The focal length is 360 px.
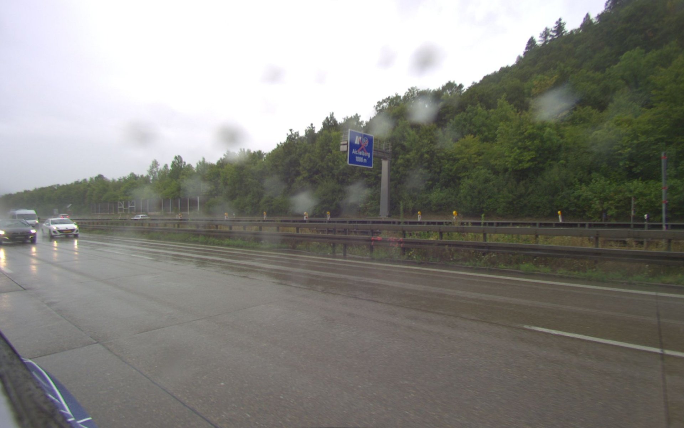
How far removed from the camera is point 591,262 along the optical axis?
8382mm

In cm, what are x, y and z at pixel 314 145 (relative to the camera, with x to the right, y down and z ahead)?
(-364, -1042, 5665)

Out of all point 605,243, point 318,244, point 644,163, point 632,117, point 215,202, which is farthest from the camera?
point 215,202

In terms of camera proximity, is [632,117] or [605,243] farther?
[632,117]

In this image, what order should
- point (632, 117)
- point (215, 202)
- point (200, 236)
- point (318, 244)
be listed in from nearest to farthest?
point (318, 244)
point (200, 236)
point (632, 117)
point (215, 202)

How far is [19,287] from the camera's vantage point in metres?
7.56

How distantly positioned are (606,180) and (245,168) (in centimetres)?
5412

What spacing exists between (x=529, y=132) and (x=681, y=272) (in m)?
28.1

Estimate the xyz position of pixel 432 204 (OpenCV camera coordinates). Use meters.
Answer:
(10.23, -0.89, 37.99)

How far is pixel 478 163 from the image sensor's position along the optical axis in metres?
38.1

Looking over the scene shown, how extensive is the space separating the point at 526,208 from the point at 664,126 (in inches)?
515

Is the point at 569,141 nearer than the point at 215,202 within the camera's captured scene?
Yes

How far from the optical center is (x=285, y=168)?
54.8m

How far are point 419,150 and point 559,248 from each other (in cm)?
3364

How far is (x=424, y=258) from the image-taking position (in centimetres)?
1084

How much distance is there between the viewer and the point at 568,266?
8.70 m

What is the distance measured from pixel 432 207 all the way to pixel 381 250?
2779cm

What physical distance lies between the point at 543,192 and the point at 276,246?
85.2 ft

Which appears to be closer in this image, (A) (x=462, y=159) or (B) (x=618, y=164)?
(B) (x=618, y=164)

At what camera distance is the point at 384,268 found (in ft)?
38.8

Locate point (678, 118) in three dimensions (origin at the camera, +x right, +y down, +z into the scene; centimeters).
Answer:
(2668, -718, 2774)

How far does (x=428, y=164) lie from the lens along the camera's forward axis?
4040 cm

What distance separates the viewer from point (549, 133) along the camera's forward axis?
30.8 metres
